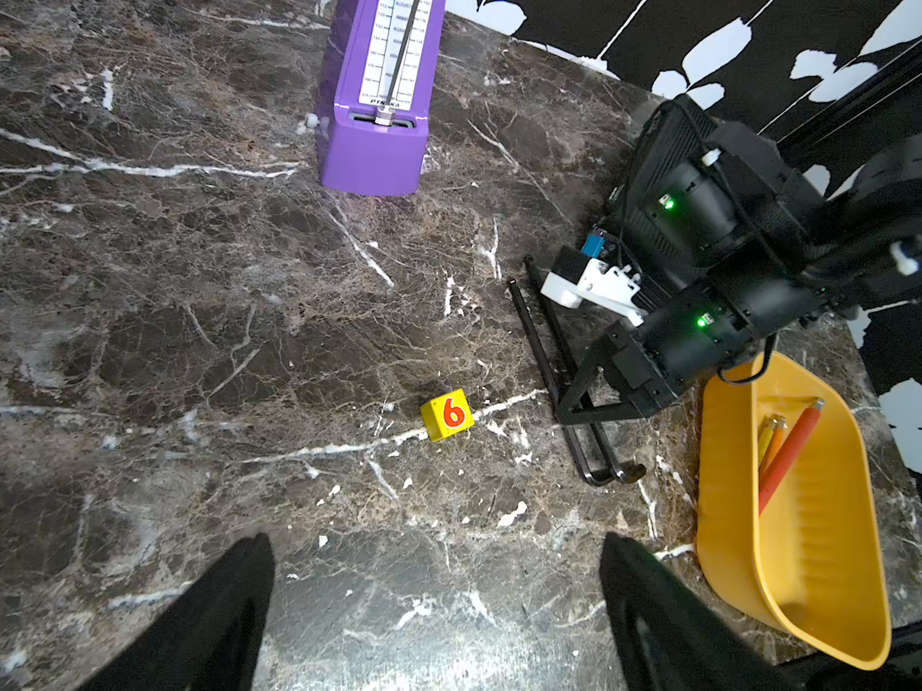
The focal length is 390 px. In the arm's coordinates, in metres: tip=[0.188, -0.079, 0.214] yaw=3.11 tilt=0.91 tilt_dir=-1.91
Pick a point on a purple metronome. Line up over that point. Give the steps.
Purple metronome: pixel (376, 78)
Where the gripper would land: (341, 522)
Gap right in the picture ≈ -0.014 m (as if seen from straight overhead; perspective puts the point's pixel right of the landing spot)
Gap up in the picture ≈ 0.284 m
Picture right, in the arm's axes = (cos(yaw), sin(yaw)) = (cos(3.11), sin(3.11)) = (-1.000, 0.032)
Picture up, in the arm's axes = (-sin(yaw), cos(yaw)) = (-0.032, -1.000)
Move = gap right × picture right + gap up × picture up = -0.014 × (-1.000, 0.032) + 0.284 × (-0.032, -1.000) = (0.005, -0.284) m
Target = tip + move = (0.188, -0.079) + (0.005, -0.284) = (0.193, -0.363) m
Distance to move = √(0.005² + (-0.284)²) = 0.284 m
Lined up already (within 0.02 m)? 0.284 ≥ 0.02, so no
